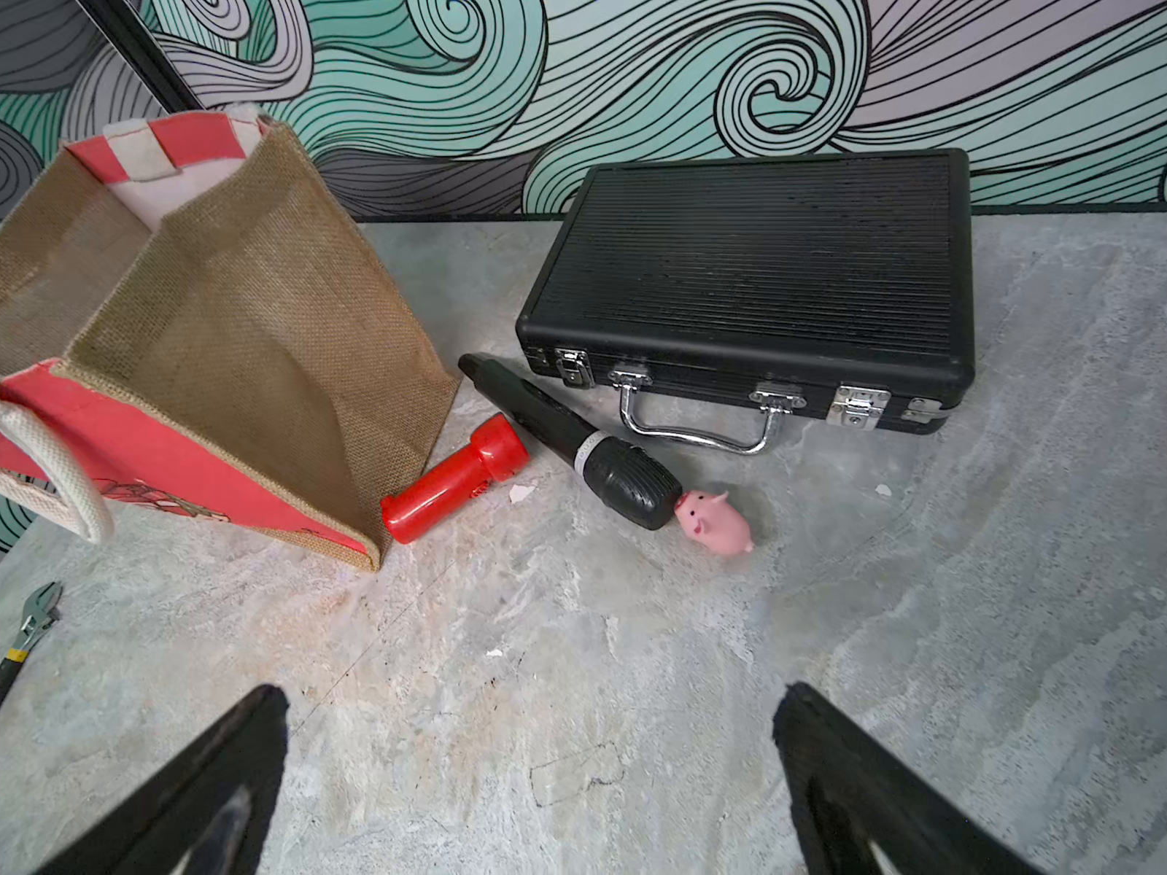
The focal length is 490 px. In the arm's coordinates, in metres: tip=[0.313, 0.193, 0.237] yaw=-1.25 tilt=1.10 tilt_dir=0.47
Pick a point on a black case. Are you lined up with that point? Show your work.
Black case: at (742, 271)
Spot straight below the gripper: (632, 776)
Gap right in the picture ~ 0.121 m
Gap up in the picture ~ 0.289 m
Picture right, in the arm's axes = (cos(yaw), sin(yaw)) = (cos(-1.25), sin(-1.25)) = (0.315, -0.949)
Picture up, in the arm's axes = (-sin(yaw), cos(yaw)) = (0.949, 0.315)
Move = gap right * picture right + gap up * picture up = 0.121 * (0.315, -0.949) + 0.289 * (0.949, 0.315) = (0.312, -0.024) m
Goal = tip + move = (0.313, 0.193) + (0.312, -0.024) = (0.625, 0.169) m
Length of the move = sqrt(0.312**2 + (-0.024)**2) = 0.313 m
Lined up (within 0.02 m)? 0.313 >= 0.02, so no
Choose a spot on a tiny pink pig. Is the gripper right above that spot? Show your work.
Tiny pink pig: at (713, 523)
Spot straight below the gripper: (632, 776)
Gap right in the picture ~ 0.068 m
Gap up in the picture ~ 0.122 m
Picture right, in the arm's axes = (cos(yaw), sin(yaw)) = (cos(-1.25), sin(-1.25)) = (0.315, -0.949)
Picture up, in the arm's axes = (-sin(yaw), cos(yaw)) = (0.949, 0.315)
Move = gap right * picture right + gap up * picture up = 0.068 * (0.315, -0.949) + 0.122 * (0.949, 0.315) = (0.137, -0.026) m
Goal = tip + move = (0.313, 0.193) + (0.137, -0.026) = (0.450, 0.167) m
Length of the move = sqrt(0.137**2 + (-0.026)**2) = 0.139 m
Lined up (within 0.02 m)? 0.139 >= 0.02, so no
